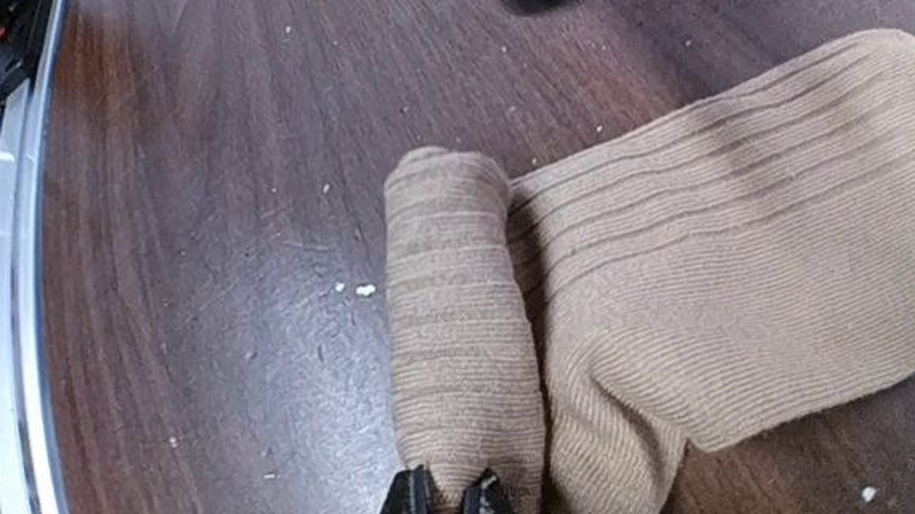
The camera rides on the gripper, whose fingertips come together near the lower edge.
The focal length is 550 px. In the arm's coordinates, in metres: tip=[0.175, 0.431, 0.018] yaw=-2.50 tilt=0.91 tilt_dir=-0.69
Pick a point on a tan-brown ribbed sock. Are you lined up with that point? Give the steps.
Tan-brown ribbed sock: pixel (726, 273)
Spot straight below the gripper: (448, 493)
Gap right in the image ≈ 0.058 m
Gap up in the image ≈ 0.039 m
Image right, in the arm's axes = (cos(yaw), sin(yaw)) = (cos(-2.50), sin(-2.50)) = (-0.801, -0.598)
Image up, in the arm's axes = (-sin(yaw), cos(yaw)) = (0.598, -0.801)
Move = gap right · image right + gap up · image up = 0.058 · (-0.801, -0.598) + 0.039 · (0.598, -0.801) = (-0.023, -0.066) m
New position = tip + move = (0.175, 0.431) + (-0.023, -0.066) = (0.152, 0.365) m
Length of the move = √((-0.023)² + (-0.066)²) = 0.070 m
Lined up (within 0.02 m)? 0.070 ≥ 0.02, so no
